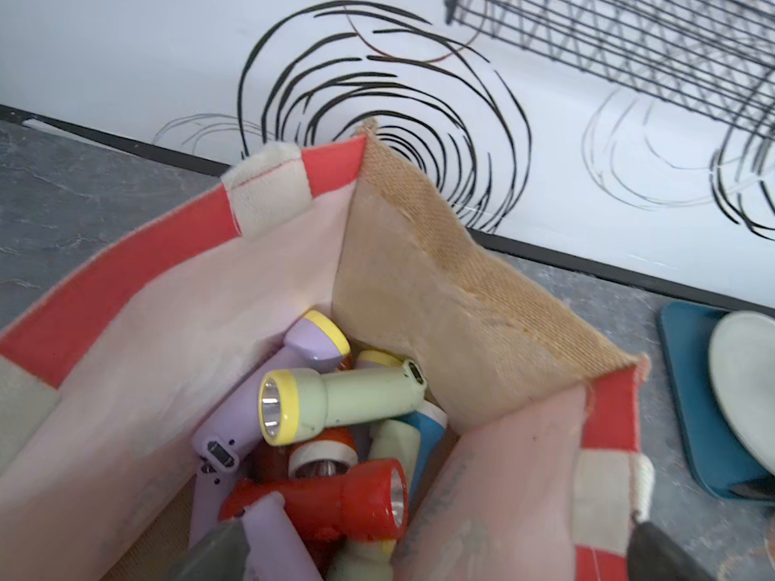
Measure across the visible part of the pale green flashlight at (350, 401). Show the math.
Actual size ≈ 12.0 cm
Edges: (259, 409), (422, 396)
Size in the image = √((422 - 259)² + (409 - 396)²) = 164 px
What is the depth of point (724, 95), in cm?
39.7
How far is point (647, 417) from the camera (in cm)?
48.3
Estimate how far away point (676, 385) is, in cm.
50.2
